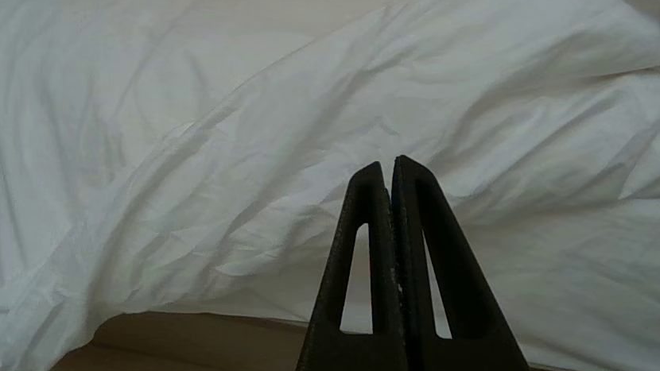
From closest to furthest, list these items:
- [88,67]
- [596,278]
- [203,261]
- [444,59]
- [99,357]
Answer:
[444,59] < [203,261] < [596,278] < [88,67] < [99,357]

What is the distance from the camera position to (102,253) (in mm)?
422

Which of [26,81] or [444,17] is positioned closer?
[444,17]

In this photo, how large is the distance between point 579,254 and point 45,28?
23.82 inches

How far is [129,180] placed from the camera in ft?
1.33

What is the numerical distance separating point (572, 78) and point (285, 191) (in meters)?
0.23

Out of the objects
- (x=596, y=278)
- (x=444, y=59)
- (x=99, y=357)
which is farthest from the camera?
(x=99, y=357)

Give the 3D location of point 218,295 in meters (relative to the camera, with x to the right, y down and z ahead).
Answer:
(-0.098, 0.098, 0.463)

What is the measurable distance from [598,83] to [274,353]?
0.62m

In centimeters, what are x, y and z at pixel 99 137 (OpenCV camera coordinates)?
(-22.9, -4.8, 52.5)

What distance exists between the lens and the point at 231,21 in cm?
58.1

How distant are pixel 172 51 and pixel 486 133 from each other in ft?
1.11

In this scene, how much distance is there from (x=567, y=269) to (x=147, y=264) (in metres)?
0.38

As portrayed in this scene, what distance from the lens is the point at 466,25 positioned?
36.6cm

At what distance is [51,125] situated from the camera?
544 mm

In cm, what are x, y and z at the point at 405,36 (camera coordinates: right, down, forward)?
(5.4, -10.6, 36.7)

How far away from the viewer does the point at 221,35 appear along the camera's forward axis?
1.825 ft

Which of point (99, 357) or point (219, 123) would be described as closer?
point (219, 123)

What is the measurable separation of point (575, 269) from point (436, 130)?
22.9cm

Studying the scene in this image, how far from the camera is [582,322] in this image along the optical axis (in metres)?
0.51

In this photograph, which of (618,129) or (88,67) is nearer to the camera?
(618,129)

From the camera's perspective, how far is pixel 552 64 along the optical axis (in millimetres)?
373

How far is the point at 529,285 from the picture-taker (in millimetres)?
502
